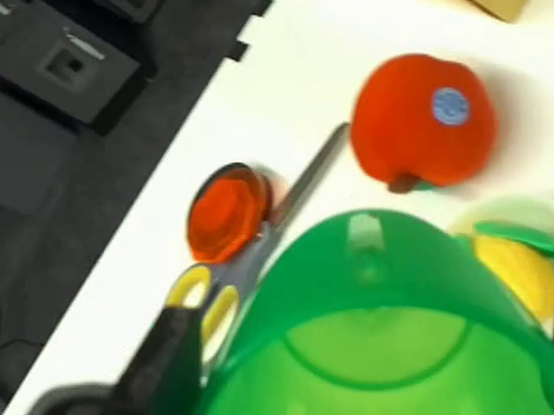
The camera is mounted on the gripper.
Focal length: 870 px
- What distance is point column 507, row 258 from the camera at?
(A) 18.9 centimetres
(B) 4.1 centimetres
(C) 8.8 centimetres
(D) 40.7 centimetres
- D
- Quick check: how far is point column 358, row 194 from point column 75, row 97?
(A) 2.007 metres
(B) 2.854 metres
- A
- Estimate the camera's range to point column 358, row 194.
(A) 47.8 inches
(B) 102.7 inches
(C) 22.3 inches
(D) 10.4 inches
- C
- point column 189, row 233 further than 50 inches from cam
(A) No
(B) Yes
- A
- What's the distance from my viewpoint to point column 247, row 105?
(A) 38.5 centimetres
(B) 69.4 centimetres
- B
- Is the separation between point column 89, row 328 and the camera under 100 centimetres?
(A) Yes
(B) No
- A
